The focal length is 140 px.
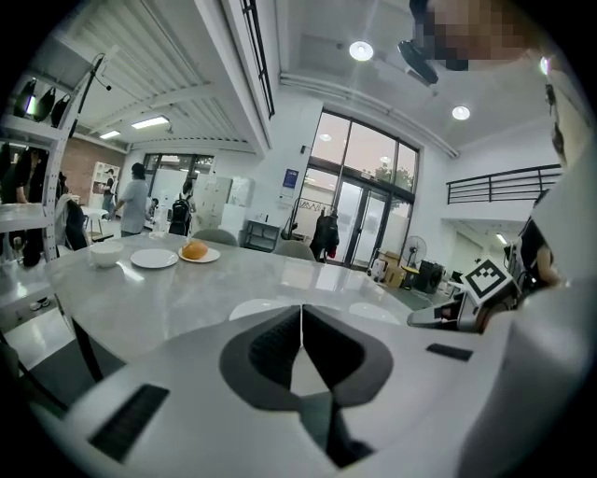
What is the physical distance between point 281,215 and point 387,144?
3995 millimetres

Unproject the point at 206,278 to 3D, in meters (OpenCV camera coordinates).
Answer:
(-0.259, 0.115, 0.347)

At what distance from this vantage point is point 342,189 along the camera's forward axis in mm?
3608

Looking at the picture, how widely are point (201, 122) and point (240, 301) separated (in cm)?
372.5

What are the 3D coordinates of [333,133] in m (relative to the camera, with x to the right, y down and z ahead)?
(0.971, -2.946, 3.367)

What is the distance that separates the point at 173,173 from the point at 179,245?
462.3 centimetres

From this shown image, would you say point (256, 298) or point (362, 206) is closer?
point (256, 298)

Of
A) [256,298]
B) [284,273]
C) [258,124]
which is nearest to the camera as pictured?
[256,298]

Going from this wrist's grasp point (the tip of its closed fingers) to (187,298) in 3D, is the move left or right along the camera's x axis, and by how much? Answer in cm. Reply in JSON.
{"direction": "left", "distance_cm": 24.8}

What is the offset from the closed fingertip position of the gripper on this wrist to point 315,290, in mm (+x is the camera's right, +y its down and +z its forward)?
(50, 128, 351)

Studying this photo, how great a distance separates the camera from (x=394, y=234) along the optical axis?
149.39 inches

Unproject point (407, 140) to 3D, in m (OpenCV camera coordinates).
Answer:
(3.506, -3.155, 3.343)

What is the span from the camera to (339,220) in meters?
3.694

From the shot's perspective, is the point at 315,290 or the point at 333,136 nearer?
the point at 315,290

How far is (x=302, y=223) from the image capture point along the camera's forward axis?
3.483 m

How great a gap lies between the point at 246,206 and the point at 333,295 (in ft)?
9.883

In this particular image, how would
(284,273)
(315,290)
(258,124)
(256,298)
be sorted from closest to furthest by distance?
1. (256,298)
2. (315,290)
3. (284,273)
4. (258,124)

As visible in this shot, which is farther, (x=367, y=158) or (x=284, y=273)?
(x=367, y=158)

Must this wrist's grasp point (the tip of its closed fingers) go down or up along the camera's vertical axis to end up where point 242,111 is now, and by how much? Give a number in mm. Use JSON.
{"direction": "up", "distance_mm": 1882}

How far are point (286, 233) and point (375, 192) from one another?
276.9 cm

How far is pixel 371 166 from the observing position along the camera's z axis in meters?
3.547

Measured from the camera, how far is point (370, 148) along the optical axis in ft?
11.450

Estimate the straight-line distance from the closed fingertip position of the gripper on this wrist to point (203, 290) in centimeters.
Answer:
31.0

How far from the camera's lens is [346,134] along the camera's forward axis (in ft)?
11.130

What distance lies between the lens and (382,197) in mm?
3674

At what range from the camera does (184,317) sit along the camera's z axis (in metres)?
0.193

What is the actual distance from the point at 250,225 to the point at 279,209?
77.2 cm
